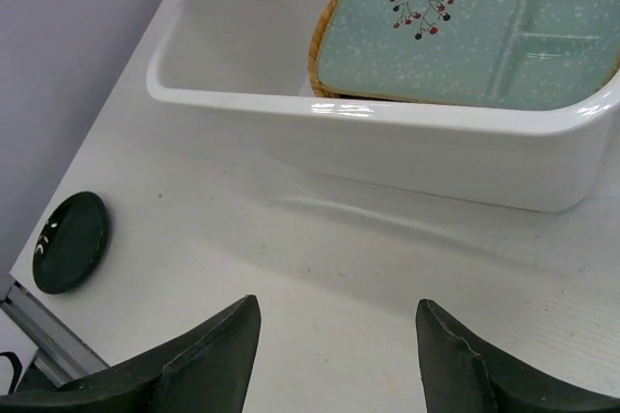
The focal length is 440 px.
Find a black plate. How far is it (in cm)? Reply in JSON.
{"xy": [71, 241], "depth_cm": 61.0}
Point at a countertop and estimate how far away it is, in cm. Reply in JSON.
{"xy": [337, 320], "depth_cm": 39.4}
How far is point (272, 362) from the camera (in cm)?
41.2
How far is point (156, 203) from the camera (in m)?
0.56
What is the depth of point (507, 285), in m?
0.34
